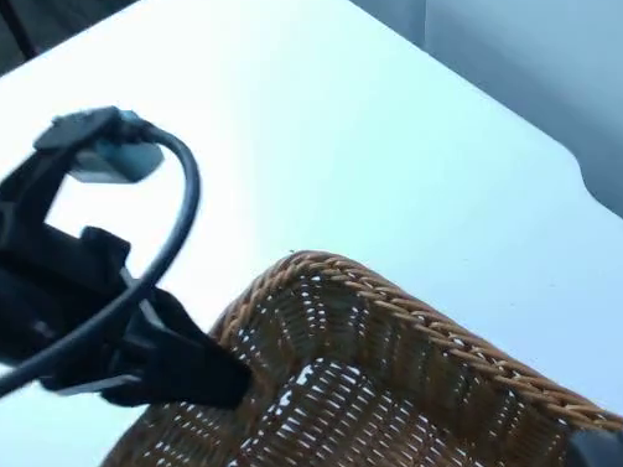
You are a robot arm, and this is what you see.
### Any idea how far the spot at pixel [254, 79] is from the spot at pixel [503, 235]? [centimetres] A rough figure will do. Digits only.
30

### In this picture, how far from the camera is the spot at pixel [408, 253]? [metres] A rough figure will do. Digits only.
0.64

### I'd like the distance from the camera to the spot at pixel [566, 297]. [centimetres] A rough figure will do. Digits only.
60

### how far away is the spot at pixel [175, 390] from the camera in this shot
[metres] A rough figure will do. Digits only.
0.33

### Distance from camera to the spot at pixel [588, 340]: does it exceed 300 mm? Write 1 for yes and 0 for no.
1

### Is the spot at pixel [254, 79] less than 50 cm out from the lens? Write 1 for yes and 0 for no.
0

